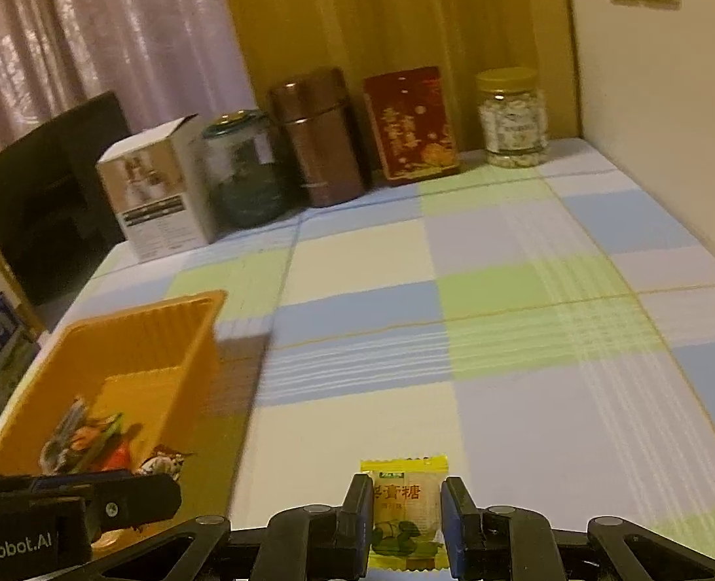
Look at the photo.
* **distance between point x=592, y=496 and the yellow candy at pixel x=406, y=514:** 7.3 inches.
* **depth at the yellow candy at pixel x=406, y=514:** 4.9 inches.
* **line length point x=335, y=441 to point x=285, y=78:** 23.1 inches.
* **dist point x=445, y=355 to point x=441, y=102:** 16.1 inches.
* **point x=592, y=496 distance to camera:** 9.8 inches.
* **distance from point x=651, y=321 to point x=240, y=263:** 19.4 inches.
